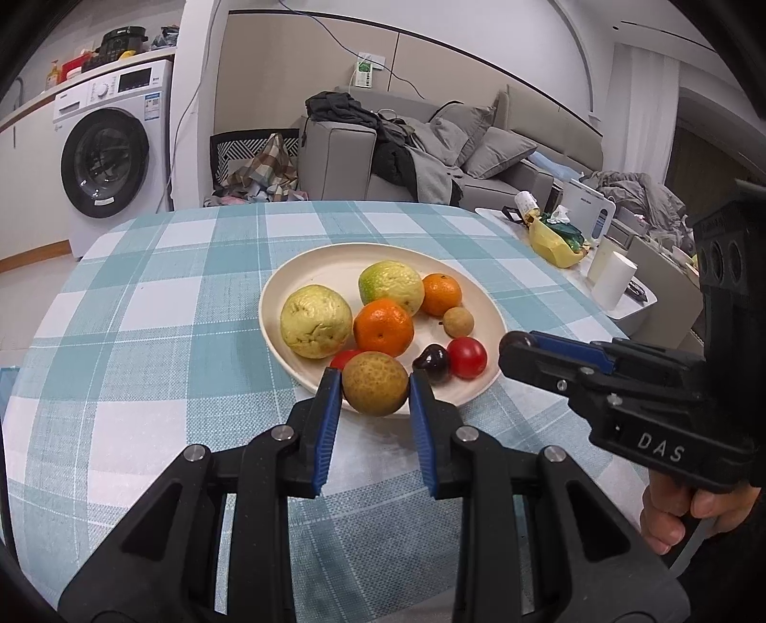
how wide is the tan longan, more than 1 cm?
Yes
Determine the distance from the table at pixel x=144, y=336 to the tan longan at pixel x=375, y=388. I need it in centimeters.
~20.0 cm
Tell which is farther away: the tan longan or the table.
The table
